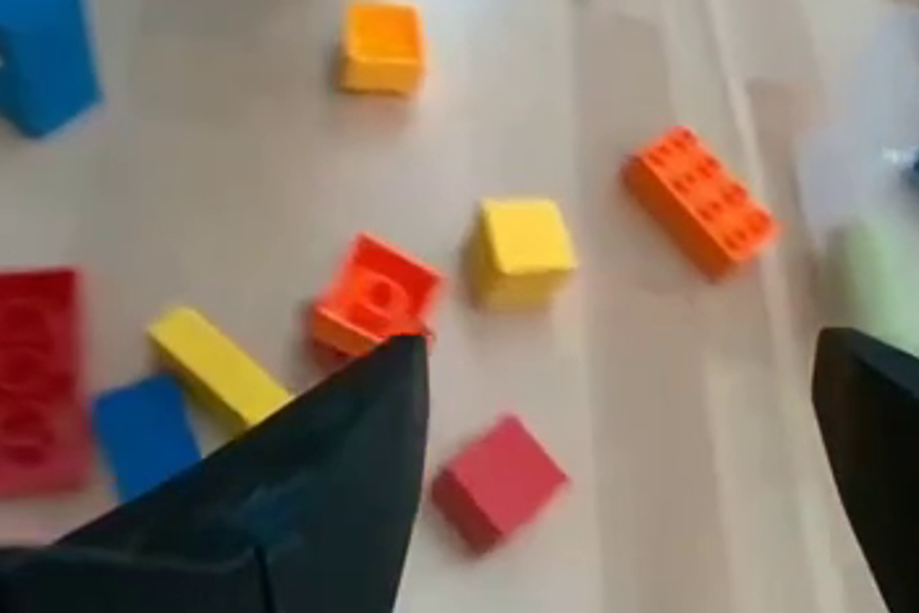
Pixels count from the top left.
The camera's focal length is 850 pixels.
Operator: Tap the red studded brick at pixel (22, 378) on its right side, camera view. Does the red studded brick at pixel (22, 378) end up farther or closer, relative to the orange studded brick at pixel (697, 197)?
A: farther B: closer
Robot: A
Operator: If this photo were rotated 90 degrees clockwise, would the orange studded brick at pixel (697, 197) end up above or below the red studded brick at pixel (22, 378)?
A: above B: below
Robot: B
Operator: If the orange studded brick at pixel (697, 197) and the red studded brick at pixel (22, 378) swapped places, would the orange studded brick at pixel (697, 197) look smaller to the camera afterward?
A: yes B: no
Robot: B
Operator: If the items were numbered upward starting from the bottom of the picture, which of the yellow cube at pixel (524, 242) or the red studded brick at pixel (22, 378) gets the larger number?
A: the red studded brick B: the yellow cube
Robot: B
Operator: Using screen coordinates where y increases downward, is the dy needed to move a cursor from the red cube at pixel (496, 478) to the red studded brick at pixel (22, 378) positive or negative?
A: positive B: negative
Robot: B
